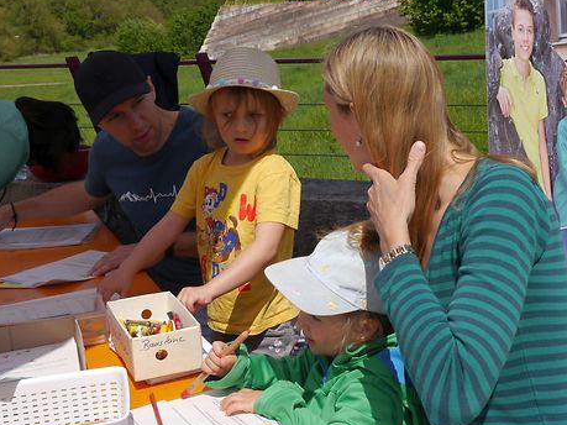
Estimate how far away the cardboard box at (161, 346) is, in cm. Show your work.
Endpoints: (109, 341), (205, 341)
Actual span ≈ 22.8 cm
Apparent span = 205 − 109 = 96 px
Focal length ≈ 810 px
Distance = focal length × actual span / apparent span = 810 × 22.8 / 96 = 192.4 cm
